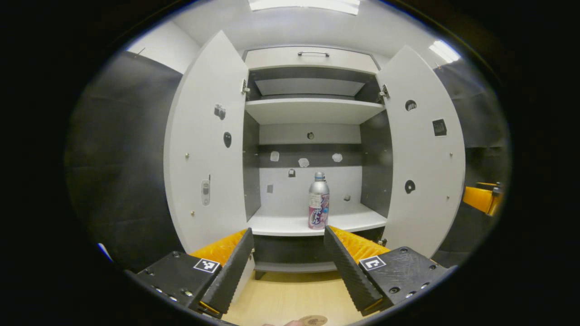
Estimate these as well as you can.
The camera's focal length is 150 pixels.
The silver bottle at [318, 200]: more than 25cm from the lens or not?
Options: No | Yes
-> Yes
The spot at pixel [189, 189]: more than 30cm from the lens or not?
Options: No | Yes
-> No
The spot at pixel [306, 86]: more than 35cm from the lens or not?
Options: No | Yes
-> Yes
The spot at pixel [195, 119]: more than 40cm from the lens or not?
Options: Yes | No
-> No
